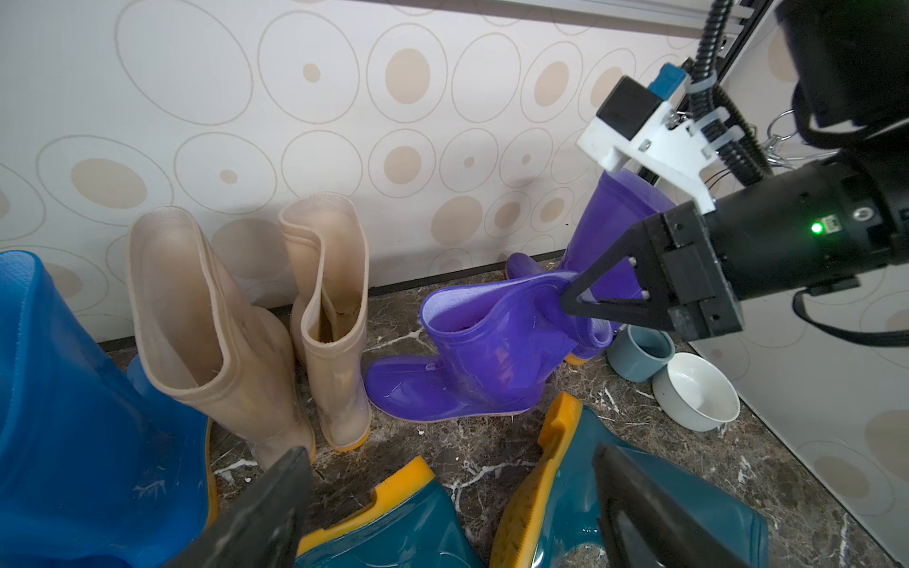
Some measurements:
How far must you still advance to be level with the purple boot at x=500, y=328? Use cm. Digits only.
15

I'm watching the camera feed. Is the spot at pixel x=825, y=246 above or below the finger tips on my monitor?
above

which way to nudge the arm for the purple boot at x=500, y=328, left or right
right

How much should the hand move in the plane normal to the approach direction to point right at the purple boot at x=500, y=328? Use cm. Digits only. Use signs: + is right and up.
(4, -5)

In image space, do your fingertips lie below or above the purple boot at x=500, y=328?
below

